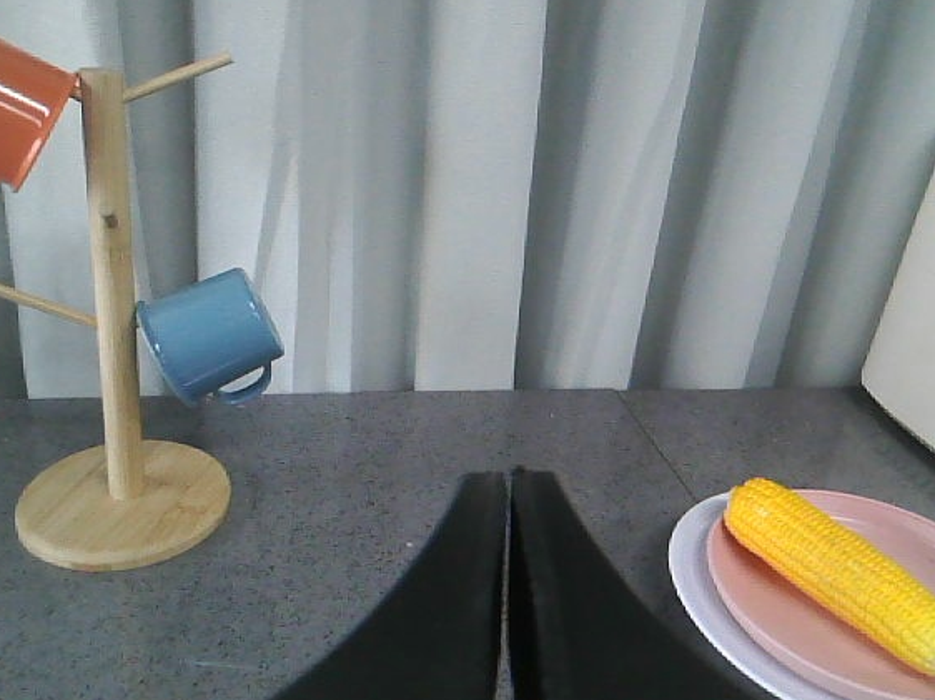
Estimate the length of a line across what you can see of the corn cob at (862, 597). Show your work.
True size ≈ 4.9 cm
Endpoints: (845, 621), (891, 558)
Apparent size = sqrt((891 - 845)^2 + (621 - 558)^2) = 78 px
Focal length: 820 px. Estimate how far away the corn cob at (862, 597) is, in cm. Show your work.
Distance = focal length * true size / apparent size = 820 * 4.9 / 78 = 51.5 cm
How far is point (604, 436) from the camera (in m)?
0.728
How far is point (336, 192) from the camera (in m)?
0.656
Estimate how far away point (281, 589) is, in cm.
51.2
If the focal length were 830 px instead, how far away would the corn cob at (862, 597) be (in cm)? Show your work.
Distance = focal length * true size / apparent size = 830 * 4.9 / 78 = 52.1 cm
